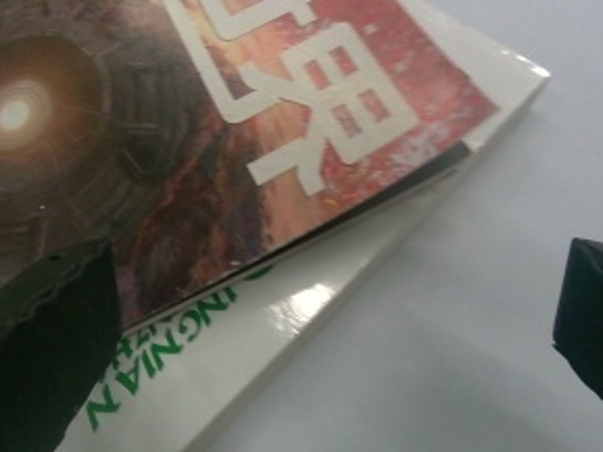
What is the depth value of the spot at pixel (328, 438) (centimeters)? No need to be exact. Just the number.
12

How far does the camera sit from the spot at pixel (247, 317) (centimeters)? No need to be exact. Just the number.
11

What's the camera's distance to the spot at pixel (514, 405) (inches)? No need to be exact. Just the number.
5

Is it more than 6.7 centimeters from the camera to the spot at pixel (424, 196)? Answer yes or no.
Yes

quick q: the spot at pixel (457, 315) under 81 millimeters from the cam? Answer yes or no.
No

